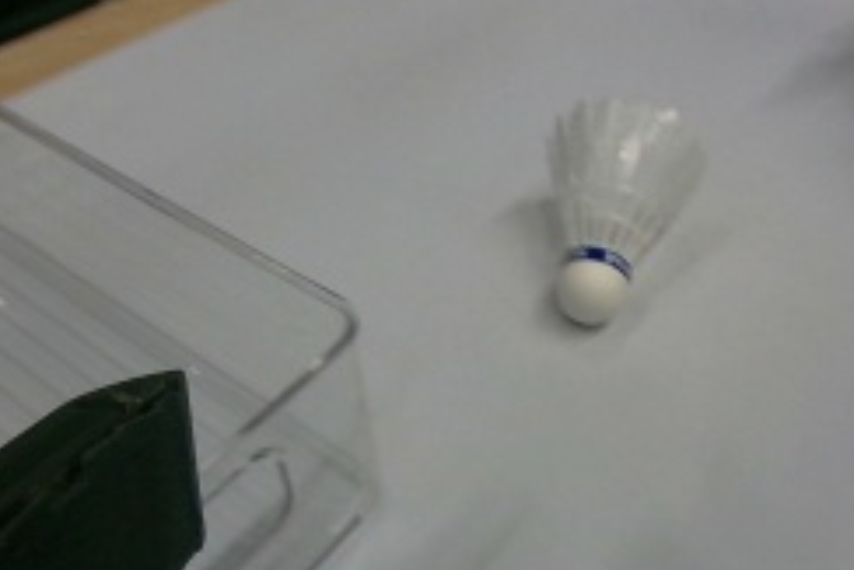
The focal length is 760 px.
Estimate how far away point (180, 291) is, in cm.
24.4
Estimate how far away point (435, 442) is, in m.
0.252
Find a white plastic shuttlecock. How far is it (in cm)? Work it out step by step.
Pixel: (628, 152)
Edges: (550, 168), (657, 236)
Apparent size = √((657 − 550)² + (236 − 168)²) = 127 px
Actual size ≈ 4.9 cm
Depth = focal length × actual size ÷ apparent size = 760 × 4.9 ÷ 127 = 29.3 cm
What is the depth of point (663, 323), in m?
0.290
